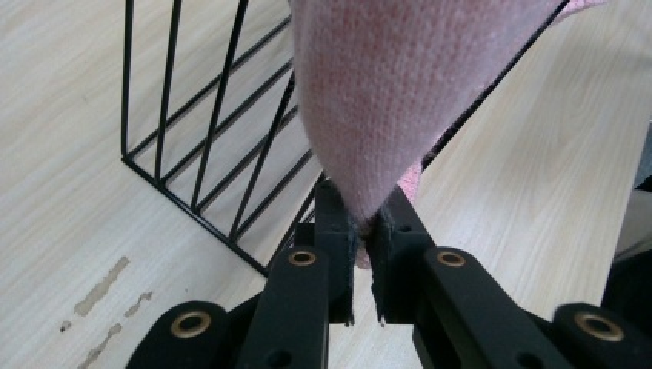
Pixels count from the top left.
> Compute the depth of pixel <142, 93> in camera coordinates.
10.2 inches
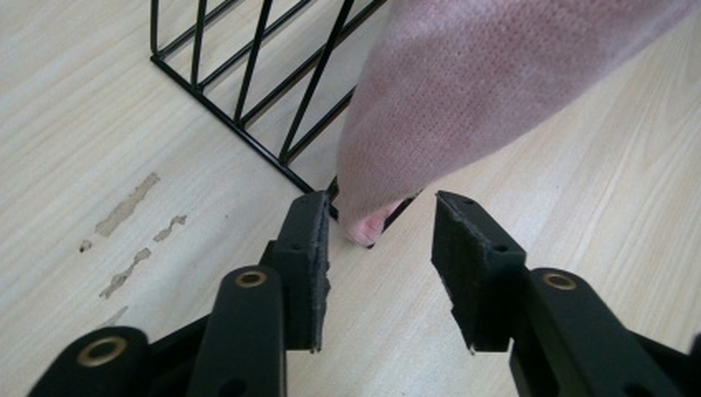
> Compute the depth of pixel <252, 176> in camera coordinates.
7.6 inches
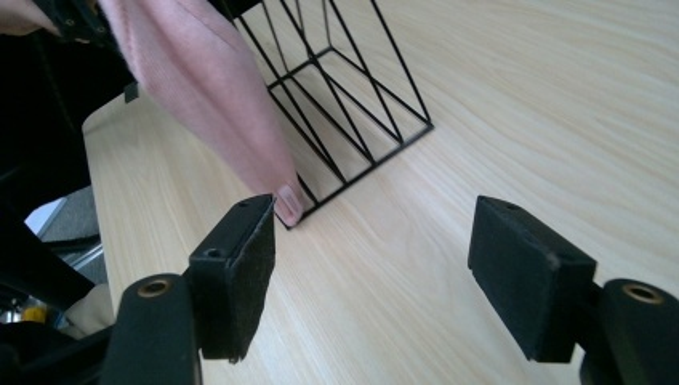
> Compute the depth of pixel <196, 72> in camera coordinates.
8.4 inches
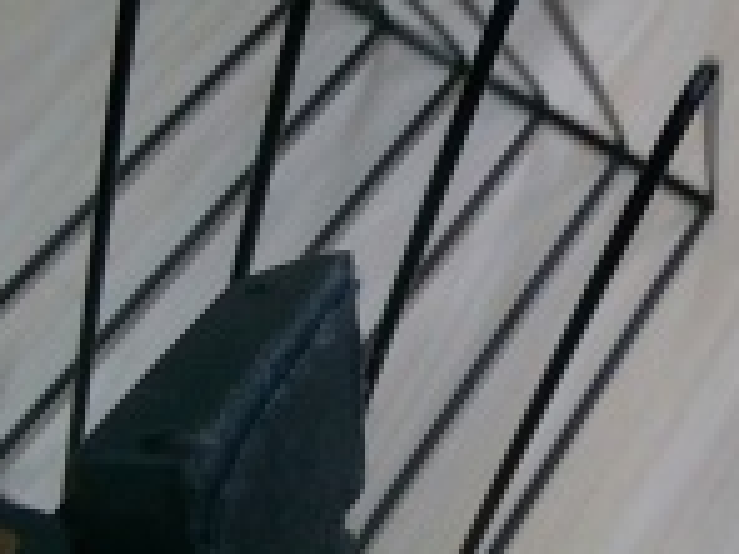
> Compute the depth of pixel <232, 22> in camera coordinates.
15.1 inches
